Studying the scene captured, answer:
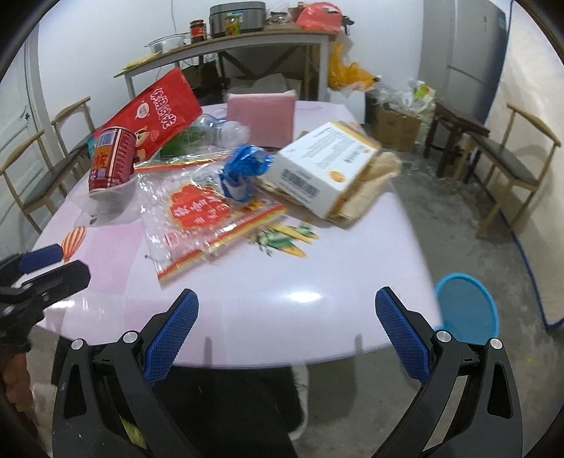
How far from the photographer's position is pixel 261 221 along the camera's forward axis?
229 mm

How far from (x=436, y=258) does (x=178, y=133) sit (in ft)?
3.08

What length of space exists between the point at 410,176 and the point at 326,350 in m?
1.27

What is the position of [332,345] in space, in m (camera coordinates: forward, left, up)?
(0.155, -0.037, -0.090)

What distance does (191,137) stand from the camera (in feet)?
0.95

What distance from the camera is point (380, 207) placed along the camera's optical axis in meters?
0.26

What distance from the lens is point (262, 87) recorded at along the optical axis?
1.23 meters

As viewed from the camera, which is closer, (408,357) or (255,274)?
(408,357)

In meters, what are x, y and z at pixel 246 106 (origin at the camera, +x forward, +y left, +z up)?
(0.289, 0.060, 0.196)

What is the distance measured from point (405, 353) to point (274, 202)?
205 mm

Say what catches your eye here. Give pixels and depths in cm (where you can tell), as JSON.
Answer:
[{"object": "blue bin", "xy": [467, 310]}, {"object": "shelf table", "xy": [229, 46]}, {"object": "red snack bag", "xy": [158, 109], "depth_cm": 27.0}, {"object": "crumpled blue wrapper", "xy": [243, 165], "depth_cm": 22.3}, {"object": "pink box", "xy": [261, 116], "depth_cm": 29.4}, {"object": "pink table", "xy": [317, 282], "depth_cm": 19.5}]

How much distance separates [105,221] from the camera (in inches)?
9.80

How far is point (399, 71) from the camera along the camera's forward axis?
139.3cm

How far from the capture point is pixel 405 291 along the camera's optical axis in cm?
18.4

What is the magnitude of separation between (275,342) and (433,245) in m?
0.89

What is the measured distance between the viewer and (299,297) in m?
0.18

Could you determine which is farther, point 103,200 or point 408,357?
point 103,200

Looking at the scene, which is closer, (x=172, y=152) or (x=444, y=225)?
(x=172, y=152)
